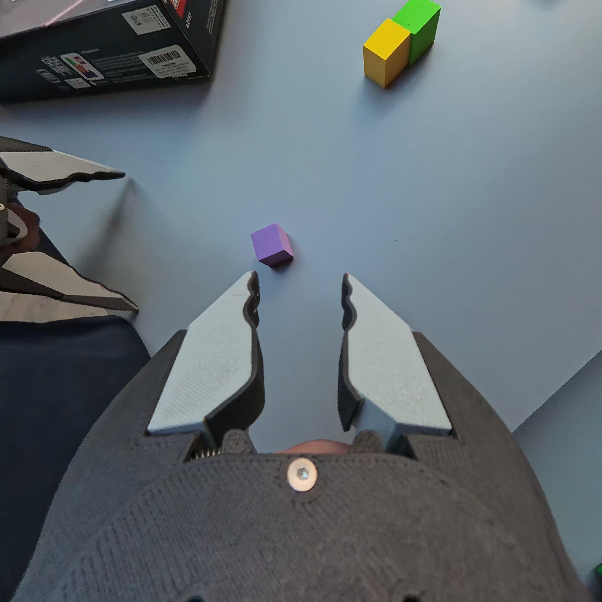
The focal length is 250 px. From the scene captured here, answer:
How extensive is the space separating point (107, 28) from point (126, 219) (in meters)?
0.168

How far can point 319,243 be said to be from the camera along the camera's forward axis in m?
0.223

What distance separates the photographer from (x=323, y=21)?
0.783ft

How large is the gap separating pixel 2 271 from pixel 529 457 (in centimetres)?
44.9

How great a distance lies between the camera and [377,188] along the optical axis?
0.698ft

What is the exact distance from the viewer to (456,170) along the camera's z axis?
19.6cm

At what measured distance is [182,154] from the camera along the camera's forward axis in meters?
0.274

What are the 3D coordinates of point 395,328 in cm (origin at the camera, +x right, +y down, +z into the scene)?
(3.5, 1.0, 9.5)

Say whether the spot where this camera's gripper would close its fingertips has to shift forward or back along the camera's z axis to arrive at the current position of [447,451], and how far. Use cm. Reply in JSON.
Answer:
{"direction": "back", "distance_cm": 9.5}

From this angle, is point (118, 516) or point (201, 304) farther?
point (201, 304)

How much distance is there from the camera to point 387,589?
0.037 meters

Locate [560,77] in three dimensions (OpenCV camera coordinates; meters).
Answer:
(0.186, -0.161, 0.182)

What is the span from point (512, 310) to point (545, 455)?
0.144 m

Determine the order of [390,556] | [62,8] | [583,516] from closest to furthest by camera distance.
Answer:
[390,556] < [583,516] < [62,8]

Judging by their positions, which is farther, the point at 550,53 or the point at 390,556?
the point at 550,53

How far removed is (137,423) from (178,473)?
0.82 inches

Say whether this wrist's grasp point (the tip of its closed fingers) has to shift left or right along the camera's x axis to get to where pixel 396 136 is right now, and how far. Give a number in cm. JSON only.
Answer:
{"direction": "right", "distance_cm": 8.1}

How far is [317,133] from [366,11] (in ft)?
0.380

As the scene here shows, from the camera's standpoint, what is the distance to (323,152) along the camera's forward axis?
9.01 inches

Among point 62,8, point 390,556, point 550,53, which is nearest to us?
point 390,556

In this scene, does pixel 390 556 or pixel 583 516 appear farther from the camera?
pixel 583 516

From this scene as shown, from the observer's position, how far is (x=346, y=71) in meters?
0.228

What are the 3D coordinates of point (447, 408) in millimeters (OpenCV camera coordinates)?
(39, 28, 67)

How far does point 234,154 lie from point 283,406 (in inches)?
9.79

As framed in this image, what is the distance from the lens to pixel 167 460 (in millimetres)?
55

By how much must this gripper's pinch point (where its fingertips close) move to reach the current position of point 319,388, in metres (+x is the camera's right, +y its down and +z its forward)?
(0.016, 0.087, 0.059)

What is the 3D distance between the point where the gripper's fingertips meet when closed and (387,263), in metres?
0.089
